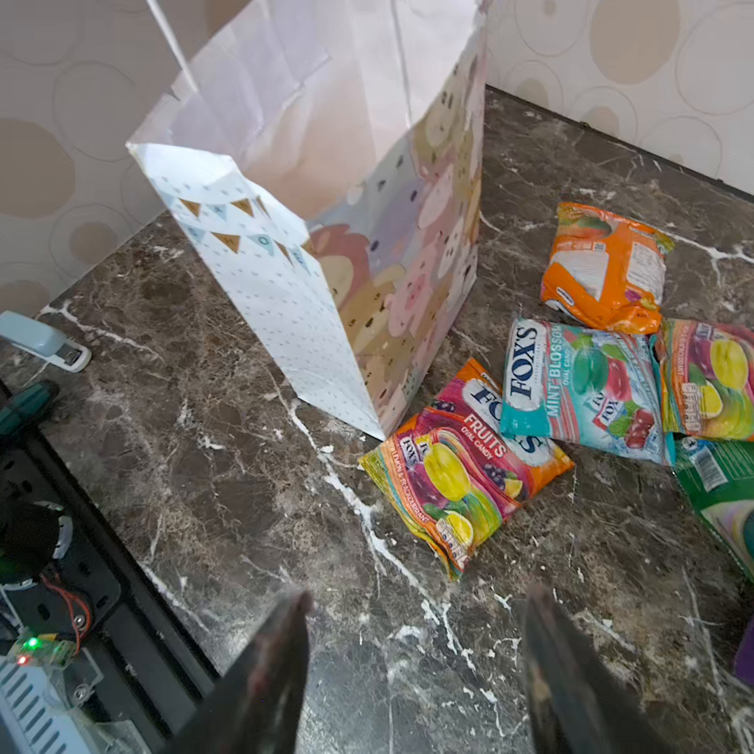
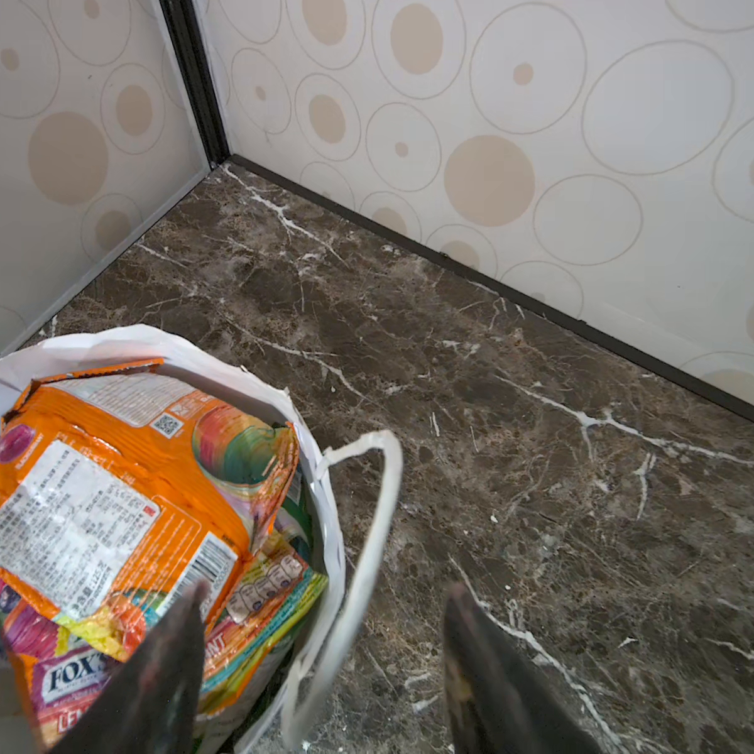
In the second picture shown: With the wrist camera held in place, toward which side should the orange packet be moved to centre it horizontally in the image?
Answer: right
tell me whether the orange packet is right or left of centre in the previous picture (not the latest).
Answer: right
